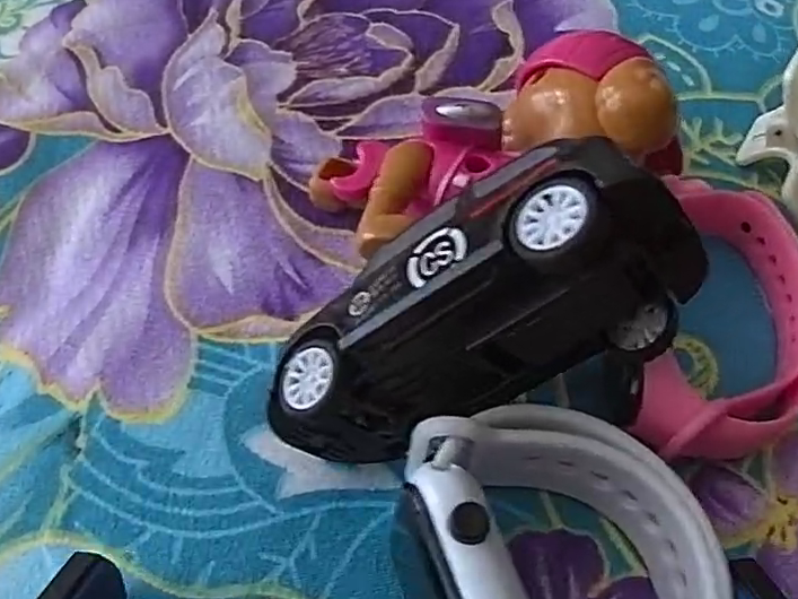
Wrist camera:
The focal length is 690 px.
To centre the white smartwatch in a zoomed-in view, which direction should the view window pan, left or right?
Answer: right
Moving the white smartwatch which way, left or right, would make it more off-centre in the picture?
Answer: right
